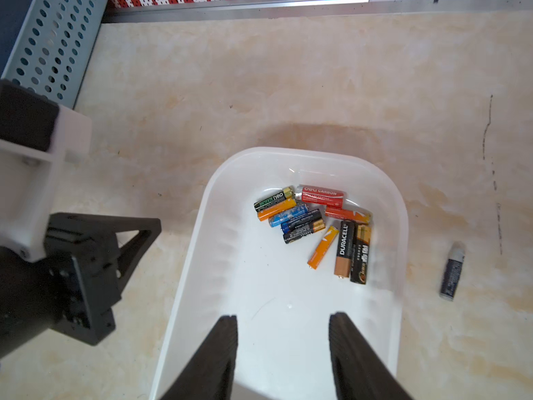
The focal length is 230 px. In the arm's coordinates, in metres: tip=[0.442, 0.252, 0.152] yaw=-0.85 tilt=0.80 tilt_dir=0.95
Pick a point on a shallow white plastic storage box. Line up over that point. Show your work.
Shallow white plastic storage box: at (249, 277)
Where the gripper would land: (313, 304)
Error right in the picture: about -0.066 m
Error up in the picture: about 0.023 m
Picture right, in the arm's axes = (cos(yaw), sin(yaw)) = (cos(-0.85), sin(-0.85)) = (0.660, -0.751)
Picture up, in the arm's axes = (-sin(yaw), cos(yaw)) = (0.751, 0.660)
Move = error right * picture right + error up * picture up = -0.066 * (0.660, -0.751) + 0.023 * (0.751, 0.660) = (-0.026, 0.065) m
Goal = tip + move = (0.442, 0.252) + (-0.026, 0.065) = (0.416, 0.317) m
Distance to move = sqrt((-0.026)^2 + 0.065^2) = 0.070 m
Lined up before the move (within 0.02 m)? 0.070 >= 0.02, so no
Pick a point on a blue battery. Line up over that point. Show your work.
Blue battery: at (299, 210)
Where the gripper would land: (313, 304)
Error right in the picture: about -0.010 m
Error up in the picture: about 0.085 m
Picture right, in the arm's axes = (cos(yaw), sin(yaw)) = (cos(-0.85), sin(-0.85)) = (0.660, -0.751)
Picture up, in the arm's axes = (-sin(yaw), cos(yaw)) = (0.751, 0.660)
Move = error right * picture right + error up * picture up = -0.010 * (0.660, -0.751) + 0.085 * (0.751, 0.660) = (0.057, 0.064) m
Goal = tip + move = (0.442, 0.252) + (0.057, 0.064) = (0.499, 0.316) m
Distance to move = sqrt(0.057^2 + 0.064^2) = 0.086 m
Lined up before the move (within 0.02 m)? 0.086 >= 0.02, so no
